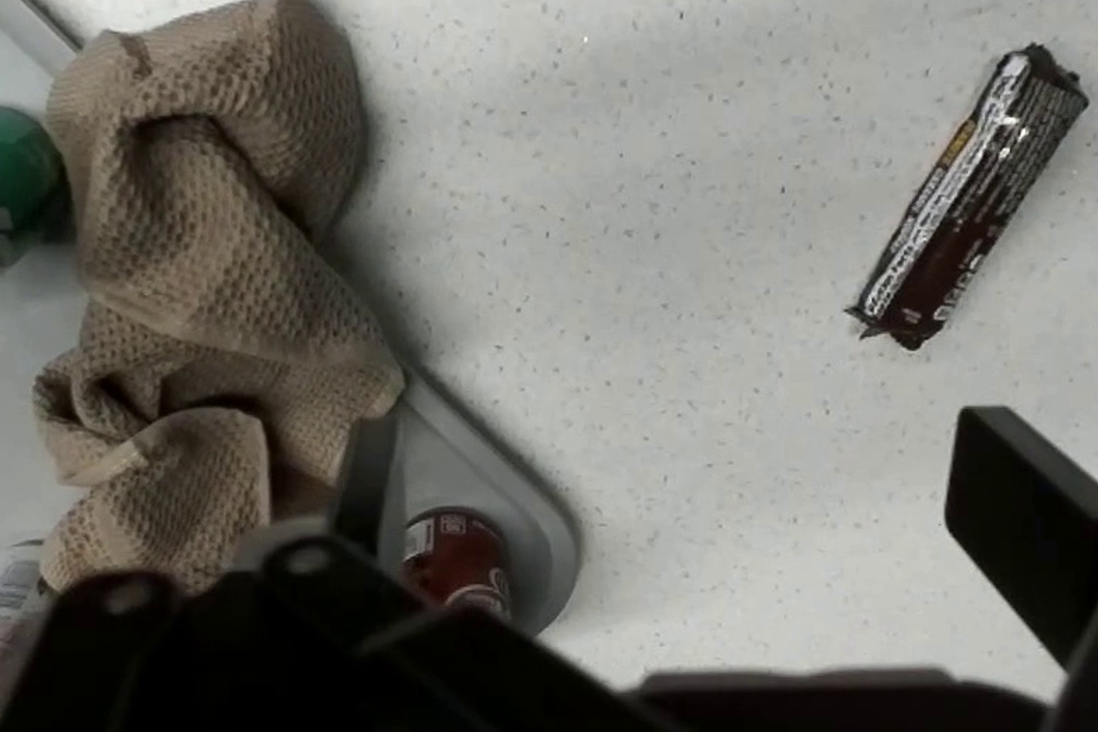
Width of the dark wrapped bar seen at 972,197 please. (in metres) About 0.035 m
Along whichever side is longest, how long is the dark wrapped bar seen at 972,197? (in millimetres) About 121 mm
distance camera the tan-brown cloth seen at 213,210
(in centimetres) About 35.6 cm
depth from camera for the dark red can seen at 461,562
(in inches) About 17.6 in
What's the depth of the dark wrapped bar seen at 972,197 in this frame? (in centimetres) About 39.5 cm
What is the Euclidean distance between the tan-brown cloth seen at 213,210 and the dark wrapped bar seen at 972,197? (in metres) About 0.287 m
